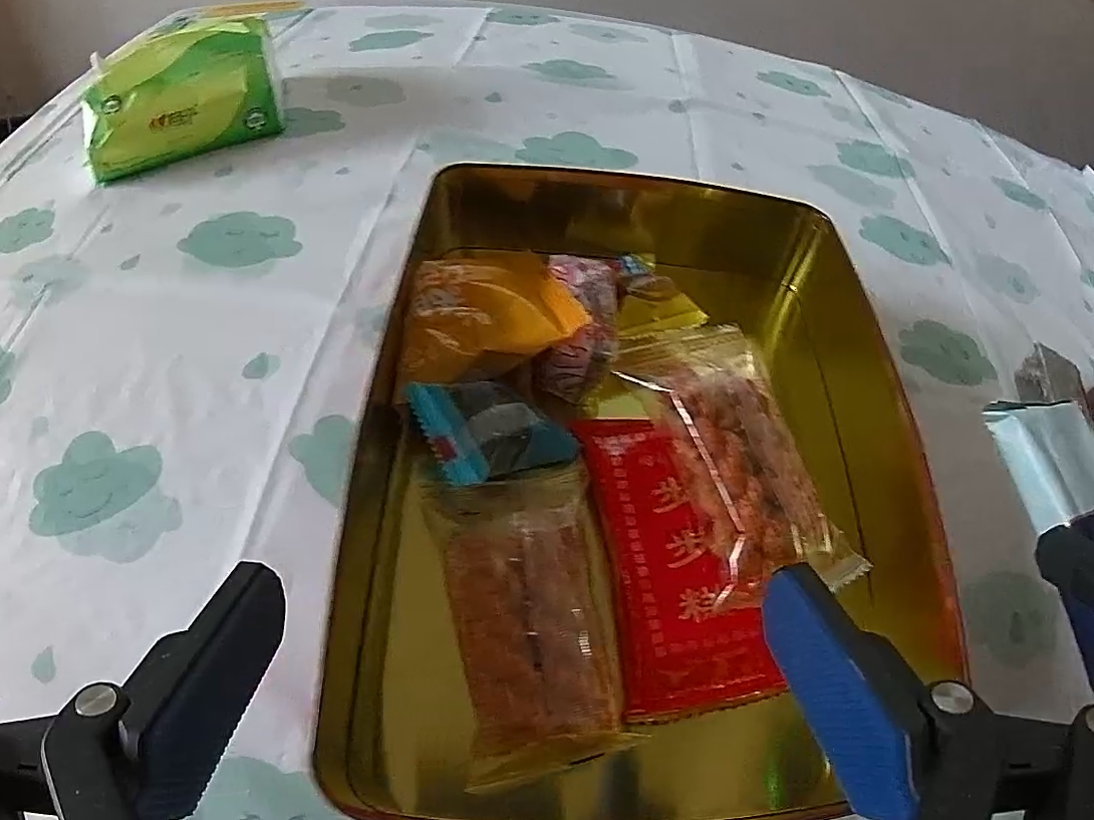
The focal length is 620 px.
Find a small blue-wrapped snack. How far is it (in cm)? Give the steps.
Position in the image: (486, 432)
Edge pixels: (482, 382), (505, 475)
Apparent size = sqrt((505 - 482)**2 + (475 - 382)**2) = 96 px
Real size ~ 3.1 cm
Depth = focal length * real size / apparent size = 620 * 3.1 / 96 = 20.0 cm
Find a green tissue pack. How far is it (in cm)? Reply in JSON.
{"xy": [190, 87], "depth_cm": 30.5}
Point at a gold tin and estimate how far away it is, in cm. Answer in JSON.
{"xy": [765, 264], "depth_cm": 27.6}
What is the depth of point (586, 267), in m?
0.233
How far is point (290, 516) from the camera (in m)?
0.203
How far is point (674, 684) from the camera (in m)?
0.166
